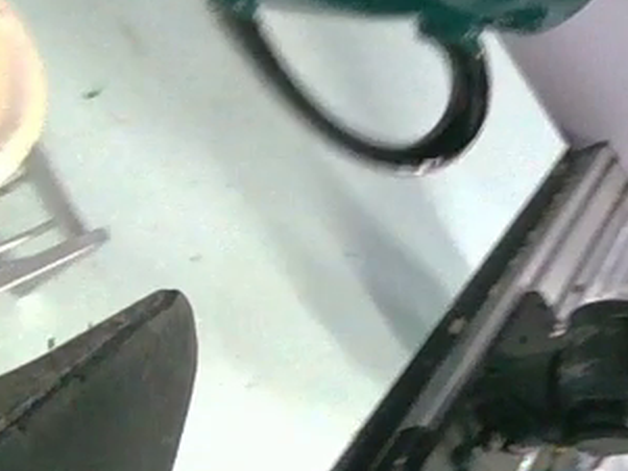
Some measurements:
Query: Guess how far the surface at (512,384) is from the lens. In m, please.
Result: 0.595m
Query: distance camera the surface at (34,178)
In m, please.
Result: 0.411m
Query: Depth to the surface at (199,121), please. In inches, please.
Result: 21.7in
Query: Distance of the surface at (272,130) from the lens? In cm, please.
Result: 58.5cm
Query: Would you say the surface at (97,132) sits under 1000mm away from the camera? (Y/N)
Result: Y
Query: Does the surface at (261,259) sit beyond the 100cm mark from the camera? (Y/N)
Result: N
